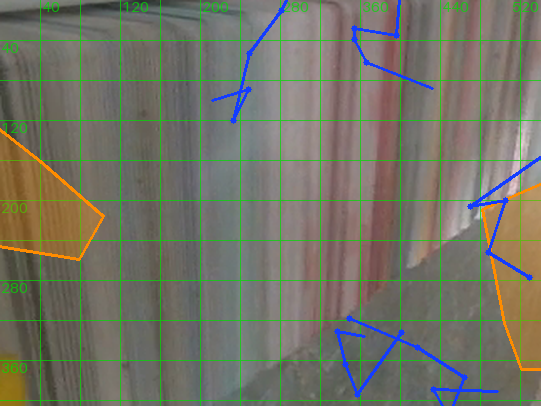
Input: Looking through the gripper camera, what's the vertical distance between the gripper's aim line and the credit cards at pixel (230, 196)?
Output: up: 0.8 cm
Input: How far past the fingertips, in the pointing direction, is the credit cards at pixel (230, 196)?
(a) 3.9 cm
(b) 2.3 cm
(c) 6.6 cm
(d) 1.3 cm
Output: (a)
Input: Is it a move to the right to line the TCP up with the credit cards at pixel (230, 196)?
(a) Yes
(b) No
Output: (b)
